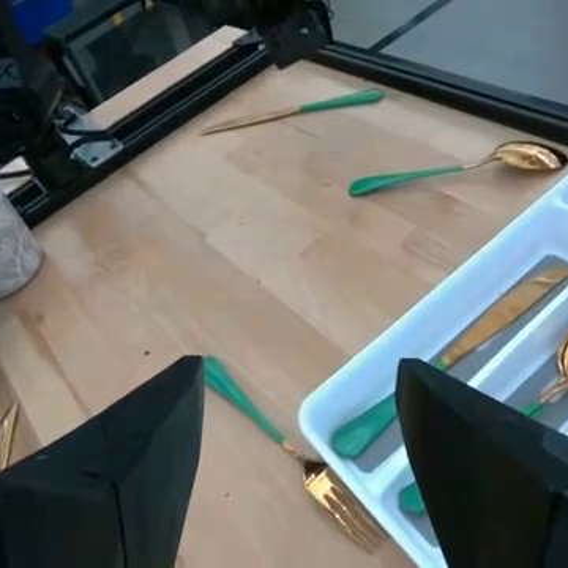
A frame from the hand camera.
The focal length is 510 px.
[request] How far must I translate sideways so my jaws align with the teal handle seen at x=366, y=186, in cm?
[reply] Right: 10.4cm
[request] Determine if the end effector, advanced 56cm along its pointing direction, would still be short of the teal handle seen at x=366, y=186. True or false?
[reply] False
